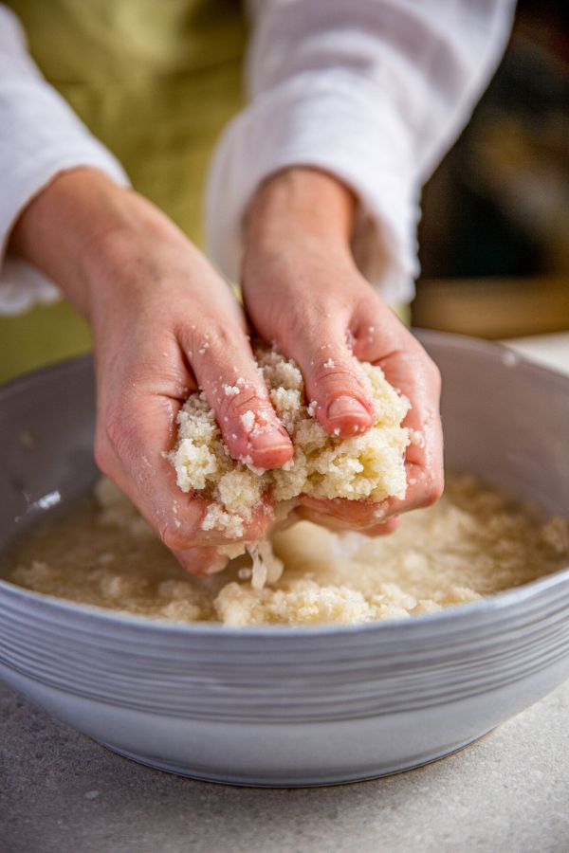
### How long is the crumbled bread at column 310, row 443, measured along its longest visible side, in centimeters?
10.0 cm.

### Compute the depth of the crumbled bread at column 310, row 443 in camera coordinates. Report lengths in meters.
0.602 m.

